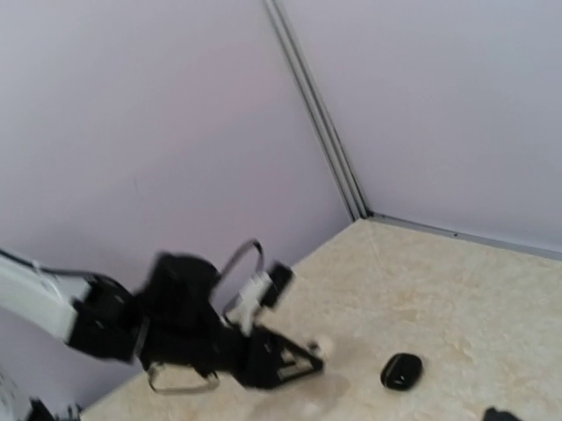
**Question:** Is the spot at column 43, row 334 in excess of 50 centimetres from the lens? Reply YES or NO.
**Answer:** YES.

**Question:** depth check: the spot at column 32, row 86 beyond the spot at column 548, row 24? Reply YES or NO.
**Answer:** YES.

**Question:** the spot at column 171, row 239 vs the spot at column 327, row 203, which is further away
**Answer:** The spot at column 327, row 203.

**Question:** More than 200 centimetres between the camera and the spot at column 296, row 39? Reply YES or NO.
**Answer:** NO.

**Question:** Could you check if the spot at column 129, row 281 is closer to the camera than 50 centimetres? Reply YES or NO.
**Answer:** NO.

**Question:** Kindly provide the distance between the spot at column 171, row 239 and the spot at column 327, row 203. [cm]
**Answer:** 36.9 centimetres.

